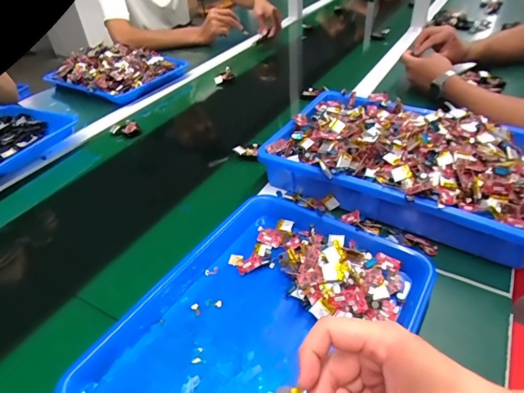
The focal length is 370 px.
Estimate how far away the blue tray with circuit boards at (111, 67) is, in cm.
94.8
